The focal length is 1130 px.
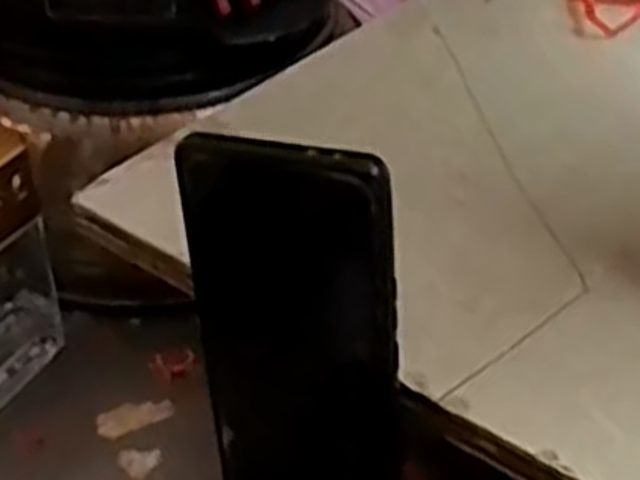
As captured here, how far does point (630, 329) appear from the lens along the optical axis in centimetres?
42.3

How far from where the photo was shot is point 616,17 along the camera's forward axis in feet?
2.02

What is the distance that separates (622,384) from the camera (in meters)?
0.40

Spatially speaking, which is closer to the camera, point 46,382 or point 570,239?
point 570,239

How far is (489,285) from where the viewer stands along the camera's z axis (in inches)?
17.65

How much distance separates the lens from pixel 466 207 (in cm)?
49.0

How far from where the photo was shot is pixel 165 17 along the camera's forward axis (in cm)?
60.9

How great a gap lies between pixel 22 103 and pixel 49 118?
18 mm

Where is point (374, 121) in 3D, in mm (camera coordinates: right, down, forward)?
(26, -56, 534)

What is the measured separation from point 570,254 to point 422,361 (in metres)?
0.09

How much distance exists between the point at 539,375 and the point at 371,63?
0.24 metres

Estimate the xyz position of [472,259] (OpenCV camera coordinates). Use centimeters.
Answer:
(6.2, 0.8, 46.0)

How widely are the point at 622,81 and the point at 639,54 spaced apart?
3.1 cm

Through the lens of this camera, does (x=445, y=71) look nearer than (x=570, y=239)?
No

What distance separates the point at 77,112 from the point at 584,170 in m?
0.29

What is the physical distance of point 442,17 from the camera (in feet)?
2.09

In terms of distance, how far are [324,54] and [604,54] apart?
0.480 feet

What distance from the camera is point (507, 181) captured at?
504 millimetres

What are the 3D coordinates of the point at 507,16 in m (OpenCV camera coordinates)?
(0.104, -0.124, 0.634)

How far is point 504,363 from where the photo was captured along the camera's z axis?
41.1cm
